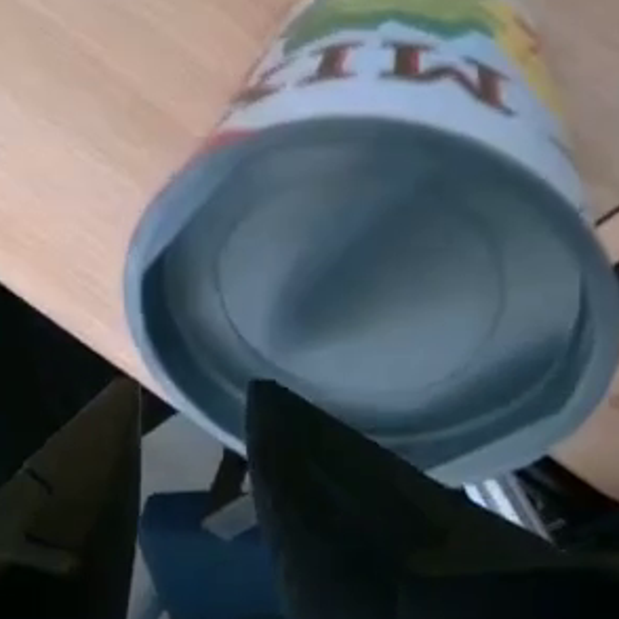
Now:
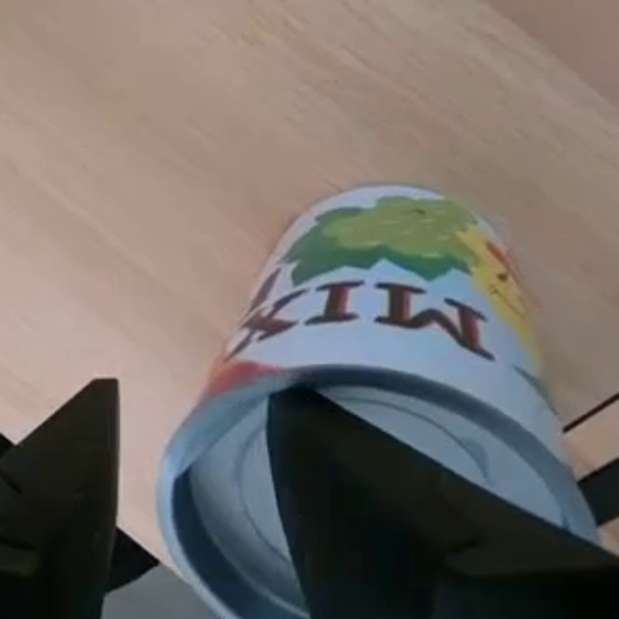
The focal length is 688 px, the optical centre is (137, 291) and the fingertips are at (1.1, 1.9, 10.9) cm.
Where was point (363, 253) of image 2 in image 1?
[368, 16]
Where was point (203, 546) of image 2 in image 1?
[176, 345]
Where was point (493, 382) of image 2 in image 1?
[514, 136]
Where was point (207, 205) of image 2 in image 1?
out of view
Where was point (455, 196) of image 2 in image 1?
out of view
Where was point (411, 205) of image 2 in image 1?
out of view
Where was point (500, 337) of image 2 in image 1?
[525, 101]
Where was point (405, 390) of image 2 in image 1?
[410, 145]
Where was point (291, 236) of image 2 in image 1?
[288, 18]
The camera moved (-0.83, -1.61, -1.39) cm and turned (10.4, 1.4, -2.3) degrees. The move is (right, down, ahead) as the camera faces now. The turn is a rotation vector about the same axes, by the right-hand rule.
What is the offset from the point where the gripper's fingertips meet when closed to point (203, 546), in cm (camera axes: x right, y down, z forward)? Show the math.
In image 1: (176, 345)
Lens distortion: small
Corrected for the turn = (176, 345) rotated by (-10.4, -1.4, 2.3) degrees = (155, 475)
Disparity in y = 475 - 546 = -71 px
Pixels from centre = 475 - 291 = 184 px
Depth = (focal length * move down - pixels from centre * move ahead) / disparity = (688 * (-1.61) - 184 * (-1.39)) / (-71) = (-1107.68 - (-255.76)) / (-71) = -851.92 / (-71) = 12.0 cm
Right of the camera = (x - centre x) * depth / focal length = (203 - 137) * 12.0 / 688 = 1.2 cm
Down from the camera = (y - centre y) * depth / focal length = (546 - 291) * 12.0 / 688 = 4.4 cm
From the fingertips = (right, down, depth) - fingertips = (1.2, 4.4, 12.0) - (1.1, 1.9, 10.9) = (0.1, 2.5, 1.1) cm
Is that point where the fingertips would close? no
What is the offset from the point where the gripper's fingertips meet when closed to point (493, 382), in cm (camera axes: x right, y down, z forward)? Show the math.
In image 1: (514, 136)
Lens distortion: small
Corrected for the turn = (514, 136) rotated by (-10.4, -1.4, 2.3) degrees = (488, 279)
Disparity in y = 279 - 382 = -103 px
Pixels from centre = 279 - 291 = -12 px
Depth = (focal length * move down - pixels from centre * move ahead) / disparity = (688 * (-1.61) - (-12) * (-1.39)) / (-103) = (-1107.68 - 16.68) / (-103) = -1124.36 / (-103) = 10.9 cm
Right of the camera = (x - centre x) * depth / focal length = (493 - 137) * 10.9 / 688 = 5.6 cm
Down from the camera = (y - centre y) * depth / focal length = (382 - 291) * 10.9 / 688 = 1.4 cm
From the fingertips = (right, down, depth) - fingertips = (5.6, 1.4, 10.9) - (1.1, 1.9, 10.9) = (4.5, -0.5, 0.0) cm
Is that point where the fingertips would close? maybe
